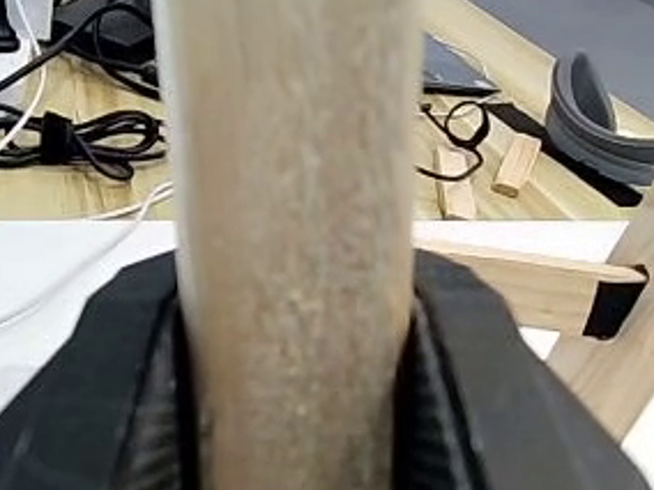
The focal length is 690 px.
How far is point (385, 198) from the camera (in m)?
0.068
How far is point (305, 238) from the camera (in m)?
0.067
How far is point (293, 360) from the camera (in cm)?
7.0
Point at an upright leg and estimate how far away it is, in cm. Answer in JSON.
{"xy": [284, 134], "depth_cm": 6.5}
